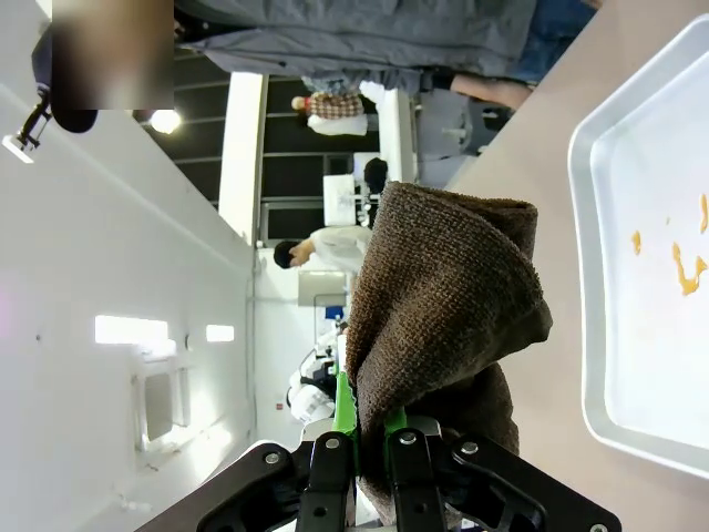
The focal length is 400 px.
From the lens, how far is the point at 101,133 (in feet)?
7.02

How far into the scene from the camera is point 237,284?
5.41m

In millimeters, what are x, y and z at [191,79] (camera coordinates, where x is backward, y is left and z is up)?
(-5389, 2521, 3001)

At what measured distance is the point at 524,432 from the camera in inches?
23.50

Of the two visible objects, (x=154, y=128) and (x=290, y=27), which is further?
(x=154, y=128)

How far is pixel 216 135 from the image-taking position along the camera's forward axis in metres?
5.66

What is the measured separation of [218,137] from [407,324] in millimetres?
6277

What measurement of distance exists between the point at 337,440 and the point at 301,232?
626.7cm

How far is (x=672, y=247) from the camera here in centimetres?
28.8

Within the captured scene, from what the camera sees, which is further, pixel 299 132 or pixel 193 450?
pixel 299 132

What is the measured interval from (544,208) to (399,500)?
56.2 centimetres

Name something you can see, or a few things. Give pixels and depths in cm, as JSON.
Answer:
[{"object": "dark brown terry cloth", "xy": [443, 299], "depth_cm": 11.5}]

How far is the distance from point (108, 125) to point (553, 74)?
269.0 cm

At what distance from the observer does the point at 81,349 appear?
192.5 centimetres

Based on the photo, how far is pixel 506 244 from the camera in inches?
4.42

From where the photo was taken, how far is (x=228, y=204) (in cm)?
576.2

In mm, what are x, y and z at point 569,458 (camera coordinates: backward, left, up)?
(-449, -288, -246)

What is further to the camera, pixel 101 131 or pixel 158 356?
pixel 158 356
